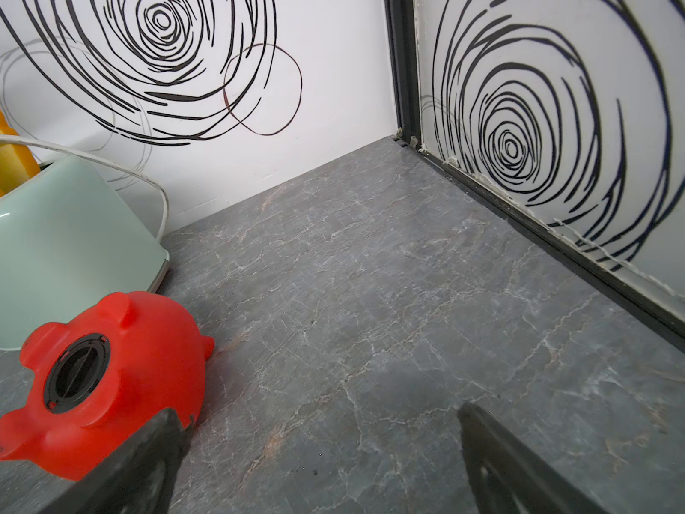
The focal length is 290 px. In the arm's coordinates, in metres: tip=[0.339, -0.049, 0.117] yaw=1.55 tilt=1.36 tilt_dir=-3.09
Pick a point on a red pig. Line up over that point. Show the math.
Red pig: pixel (103, 382)
Where the gripper would land: (379, 507)
Gap right in the image ≈ -0.135 m
Gap up in the image ≈ 0.040 m
Image right, in the arm's axes = (cos(yaw), sin(yaw)) = (cos(1.55), sin(1.55)) = (0.021, 1.000)
Image up, in the arm's axes = (-sin(yaw), cos(yaw)) = (-1.000, 0.021)
Move = gap right * image right + gap up * image up = -0.135 * (0.021, 1.000) + 0.040 * (-1.000, 0.021) = (-0.043, -0.134) m
Target = tip + move = (0.339, -0.049) + (-0.043, -0.134) = (0.296, -0.183) m
Distance to move = sqrt((-0.043)^2 + (-0.134)^2) = 0.141 m
Lined up before moving (within 0.02 m)? 0.141 >= 0.02, so no
